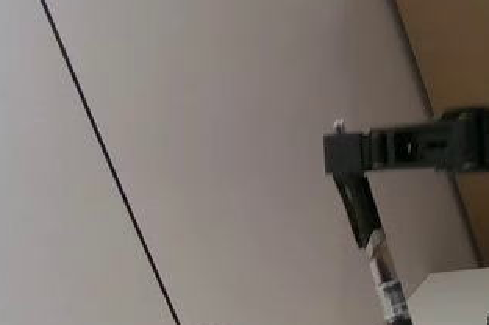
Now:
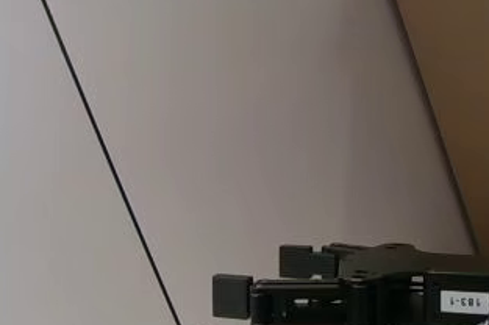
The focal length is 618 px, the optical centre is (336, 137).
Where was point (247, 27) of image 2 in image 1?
[247, 27]
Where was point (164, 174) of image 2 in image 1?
[164, 174]
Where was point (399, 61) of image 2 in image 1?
[399, 62]
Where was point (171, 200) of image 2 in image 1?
[170, 200]
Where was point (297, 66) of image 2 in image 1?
[297, 66]
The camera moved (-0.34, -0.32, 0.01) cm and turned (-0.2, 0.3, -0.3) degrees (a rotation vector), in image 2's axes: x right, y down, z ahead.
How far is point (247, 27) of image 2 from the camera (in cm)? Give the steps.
Same point in image 1: (247, 27)
Lens distortion: small
Without the rotation = (247, 27) rotated by (0.2, -0.3, 0.3) degrees = (244, 24)
Shift in x = 244 - 247 = -3 px, too small to triangulate
Depth by eye ≈ 70.8 cm
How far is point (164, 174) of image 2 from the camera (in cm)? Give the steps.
Same point in image 1: (164, 174)
Lens distortion: small
Without the rotation = (164, 174) rotated by (0.2, -0.3, 0.3) degrees = (160, 171)
Shift in x = 160 - 164 = -4 px, too small to triangulate
Depth by eye ≈ 58.2 cm
